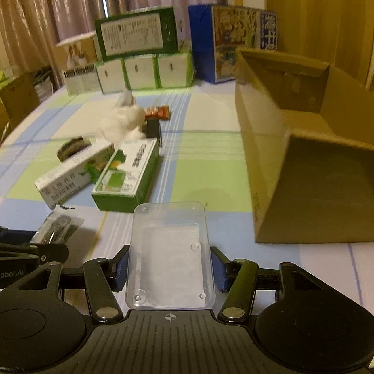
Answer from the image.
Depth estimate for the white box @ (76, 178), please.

27.0 cm

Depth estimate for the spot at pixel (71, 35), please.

113.5 cm

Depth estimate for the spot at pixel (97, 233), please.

23.0 cm

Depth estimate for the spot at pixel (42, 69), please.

120.3 cm

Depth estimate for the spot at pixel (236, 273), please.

9.8 cm

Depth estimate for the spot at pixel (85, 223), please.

24.1 cm

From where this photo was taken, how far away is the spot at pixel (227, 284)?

9.9 cm

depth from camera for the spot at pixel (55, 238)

17.5 cm

